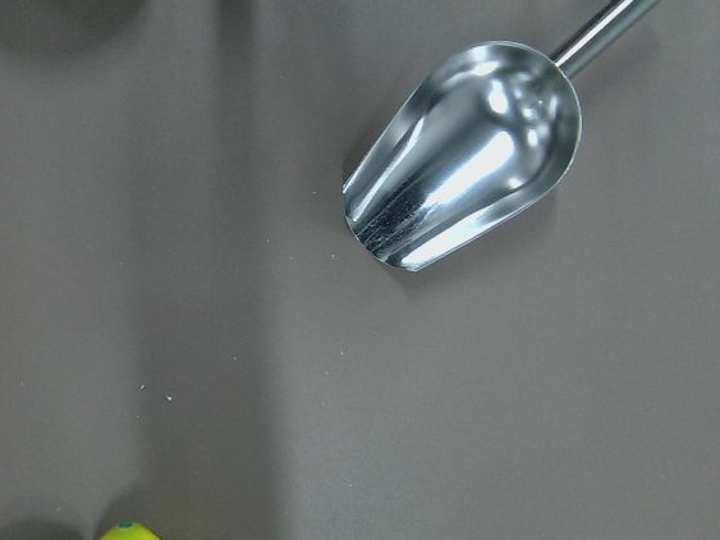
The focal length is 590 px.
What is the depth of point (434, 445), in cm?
38.5
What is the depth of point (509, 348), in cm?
38.1
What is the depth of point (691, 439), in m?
0.377
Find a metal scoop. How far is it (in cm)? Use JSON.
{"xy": [464, 155], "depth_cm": 35.9}
